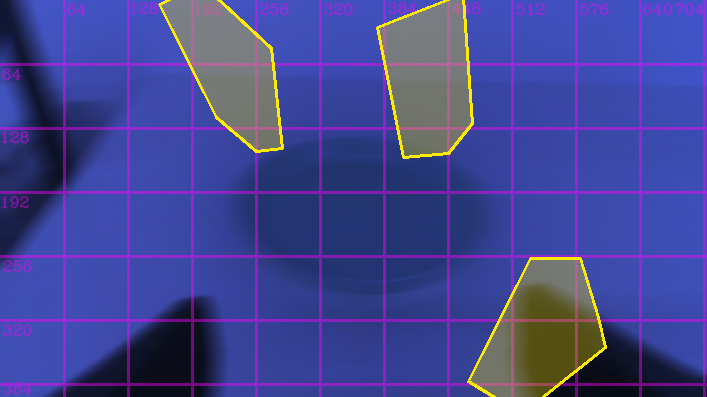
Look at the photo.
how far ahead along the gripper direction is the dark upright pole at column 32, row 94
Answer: ~27.0cm
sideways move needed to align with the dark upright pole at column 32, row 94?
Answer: left by 23.6cm
